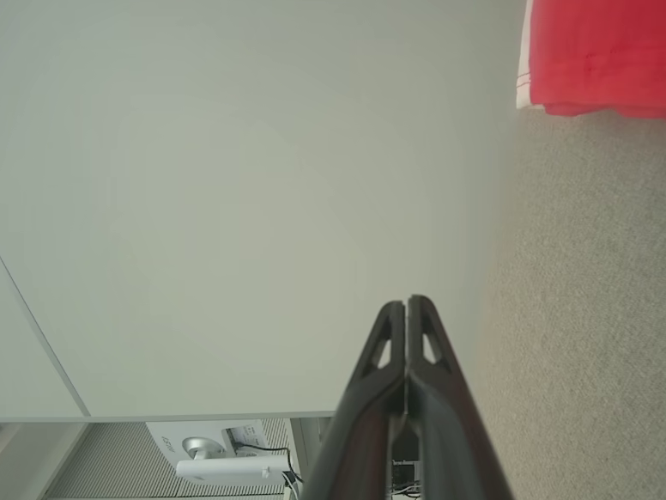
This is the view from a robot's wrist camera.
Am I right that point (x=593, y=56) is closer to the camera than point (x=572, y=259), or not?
Yes.
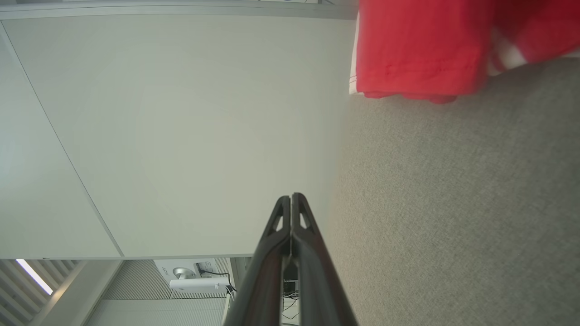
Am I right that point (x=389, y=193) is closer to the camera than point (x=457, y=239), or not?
No.
